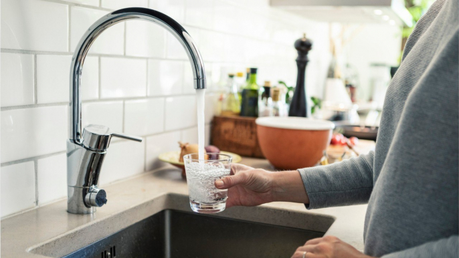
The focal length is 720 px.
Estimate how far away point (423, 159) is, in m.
1.47
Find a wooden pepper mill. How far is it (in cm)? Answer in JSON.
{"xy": [300, 79], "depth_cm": 268.5}
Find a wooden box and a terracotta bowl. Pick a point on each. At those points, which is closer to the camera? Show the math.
Wooden box: at (236, 136), depth ≈ 257.8 cm
Terracotta bowl: at (293, 140), depth ≈ 232.2 cm
Comparison: 232.2 < 257.8
Closer to the camera: terracotta bowl
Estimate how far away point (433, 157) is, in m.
1.47
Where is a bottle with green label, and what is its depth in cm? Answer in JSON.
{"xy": [250, 96], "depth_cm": 263.1}
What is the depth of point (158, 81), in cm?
228.1
